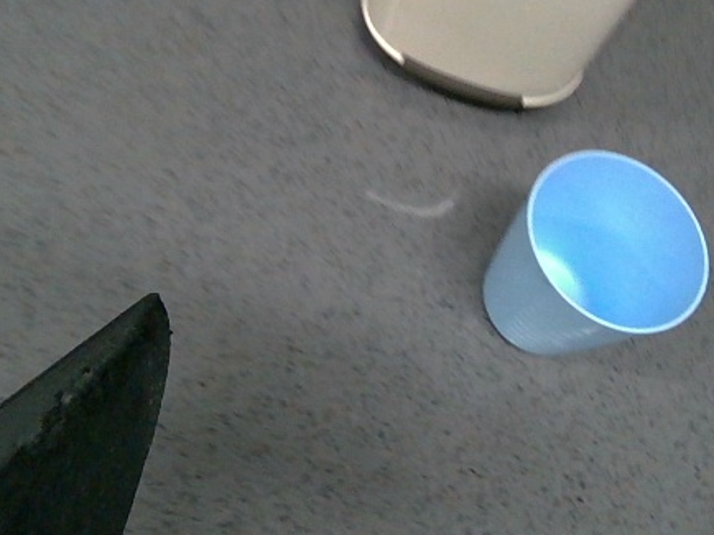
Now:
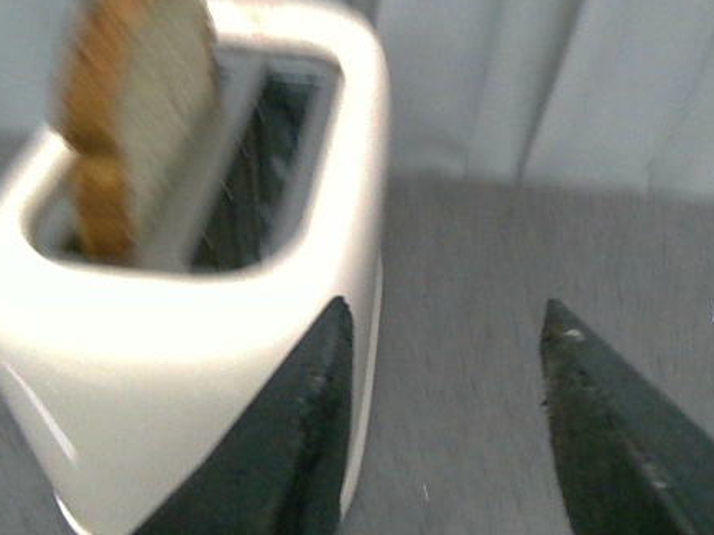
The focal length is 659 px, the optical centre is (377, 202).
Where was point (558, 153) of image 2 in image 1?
out of view
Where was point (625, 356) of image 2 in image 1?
out of view
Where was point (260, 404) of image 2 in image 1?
on the gripper
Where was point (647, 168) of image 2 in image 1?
out of view
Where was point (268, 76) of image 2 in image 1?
out of view
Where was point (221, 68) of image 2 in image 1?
out of view
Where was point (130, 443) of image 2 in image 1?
out of view
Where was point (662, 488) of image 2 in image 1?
on the gripper
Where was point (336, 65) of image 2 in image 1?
out of view
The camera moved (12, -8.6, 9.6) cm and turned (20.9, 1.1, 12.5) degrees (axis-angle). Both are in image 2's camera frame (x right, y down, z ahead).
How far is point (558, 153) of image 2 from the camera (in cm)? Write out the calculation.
Match in image 1: out of view, so can't triangulate
Depth by eye: about 47.7 cm
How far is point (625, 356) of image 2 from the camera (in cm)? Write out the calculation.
Match in image 1: out of view, so can't triangulate
Depth by eye: about 39.2 cm
